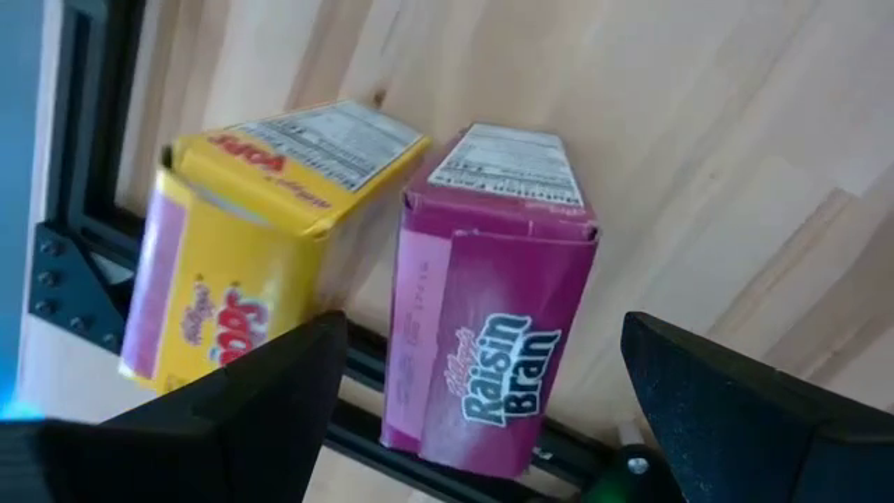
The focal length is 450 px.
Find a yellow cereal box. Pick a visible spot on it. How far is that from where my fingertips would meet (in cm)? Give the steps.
Where the fingertips would meet: pixel (491, 335), depth ≈ 11.0 cm
Yellow cereal box: pixel (239, 252), depth ≈ 10.0 cm
Ahead = object depth - fingertip depth = 10.0 - 11.0 = -1.0 cm
Right of the fingertips ≈ -5.7 cm
Down from the fingertips ≈ -2.0 cm
Total distance = sqrt(ahead^2 + right^2 + down^2) = sqrt((-1.0)^2 + (-5.7)^2 + (-2.0)^2) = 6.1 cm
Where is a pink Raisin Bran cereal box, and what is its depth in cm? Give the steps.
Pixel: (488, 308)
Edges: (396, 286), (574, 313)
Size in pixels = sqrt((574 - 396)^2 + (313 - 286)^2) = 180 px
Real size ≈ 4.0 cm
Distance = focal length * real size / size in pixels = 450 * 4.0 / 180 = 10.0 cm
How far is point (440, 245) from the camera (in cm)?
9.7
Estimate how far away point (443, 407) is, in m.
0.109
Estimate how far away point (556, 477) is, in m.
0.262
